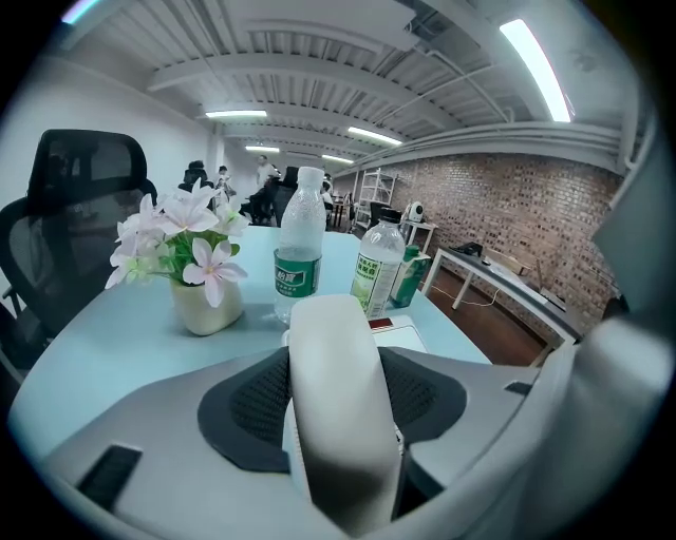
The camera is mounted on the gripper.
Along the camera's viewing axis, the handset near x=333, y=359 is 8.1 centimetres out.
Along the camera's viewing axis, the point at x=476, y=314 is 163.9 centimetres out.
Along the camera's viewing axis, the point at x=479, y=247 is 113.1 centimetres out.
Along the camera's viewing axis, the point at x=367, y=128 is 316.9 centimetres out.
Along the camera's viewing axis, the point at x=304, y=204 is 18.0 centimetres out.
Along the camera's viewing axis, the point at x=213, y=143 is 285.6 centimetres out.
